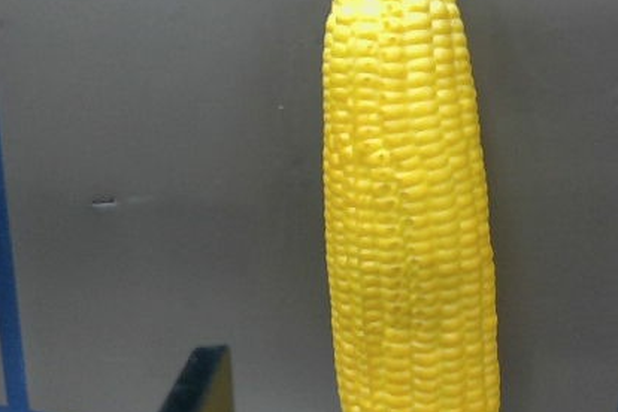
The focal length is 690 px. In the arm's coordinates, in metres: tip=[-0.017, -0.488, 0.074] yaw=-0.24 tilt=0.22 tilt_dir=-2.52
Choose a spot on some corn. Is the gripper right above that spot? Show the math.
Corn: at (411, 266)
Where the gripper would land: (445, 286)
Gap right in the picture ≈ -0.009 m
Gap up in the picture ≈ 0.007 m
Picture right, in the arm's axes = (cos(yaw), sin(yaw)) = (cos(-0.24), sin(-0.24)) = (0.971, -0.238)
Picture up, in the arm's axes = (-sin(yaw), cos(yaw)) = (0.238, 0.971)
Move = gap right × picture right + gap up × picture up = -0.009 × (0.971, -0.238) + 0.007 × (0.238, 0.971) = (-0.007, 0.009) m
Goal = tip + move = (-0.017, -0.488) + (-0.007, 0.009) = (-0.024, -0.479) m
Distance to move = √((-0.007)² + 0.009²) = 0.011 m
Lined up (within 0.02 m)? 0.011 < 0.02, so yes
